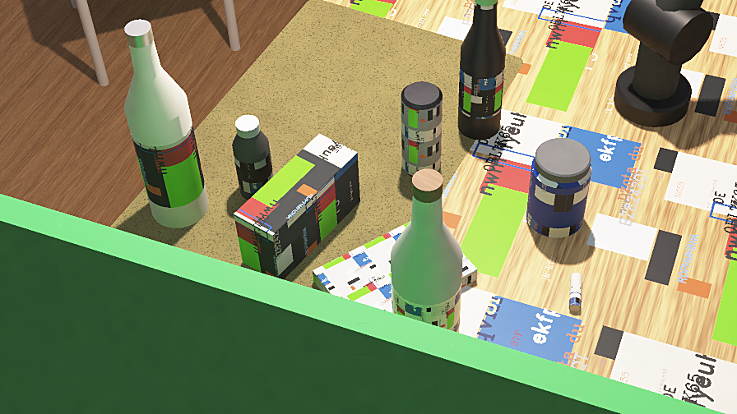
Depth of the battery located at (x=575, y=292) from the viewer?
1.33 m
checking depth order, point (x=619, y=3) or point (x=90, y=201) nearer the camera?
point (x=619, y=3)
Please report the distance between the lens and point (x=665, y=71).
1.48 m
